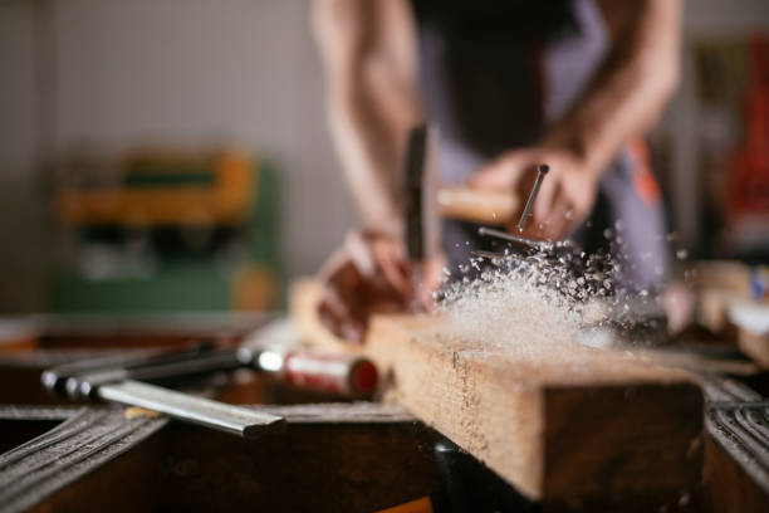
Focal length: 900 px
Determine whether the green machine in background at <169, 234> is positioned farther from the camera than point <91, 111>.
Nope.
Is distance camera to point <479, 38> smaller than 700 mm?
Nope.
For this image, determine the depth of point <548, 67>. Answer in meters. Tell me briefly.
Looking through the camera, point <548, 67> is about 1.341 m away.
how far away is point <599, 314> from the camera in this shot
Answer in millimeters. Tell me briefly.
The camera sees point <599, 314> at a depth of 582 mm.
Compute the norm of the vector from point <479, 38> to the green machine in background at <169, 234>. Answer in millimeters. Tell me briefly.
Point <479, 38> and the green machine in background at <169, 234> are 1954 mm apart.
